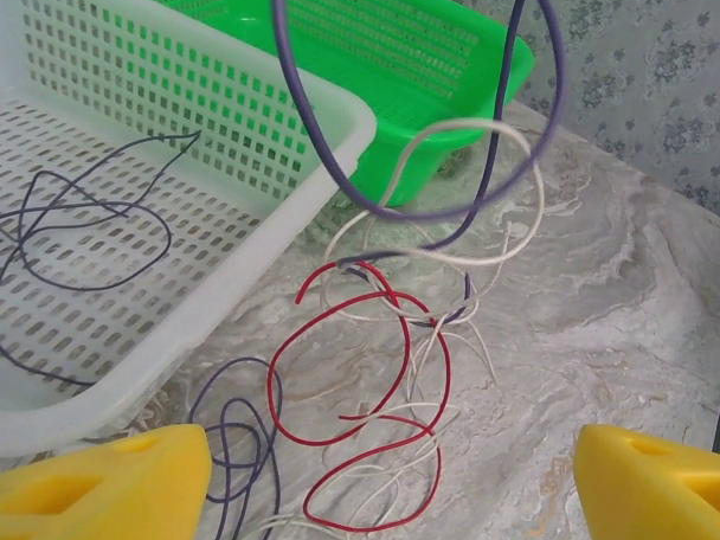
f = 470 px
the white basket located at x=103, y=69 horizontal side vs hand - left
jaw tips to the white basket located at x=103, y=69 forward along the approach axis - 31 cm
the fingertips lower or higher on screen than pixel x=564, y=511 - higher
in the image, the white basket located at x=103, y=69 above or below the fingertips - above
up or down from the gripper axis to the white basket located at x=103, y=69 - up
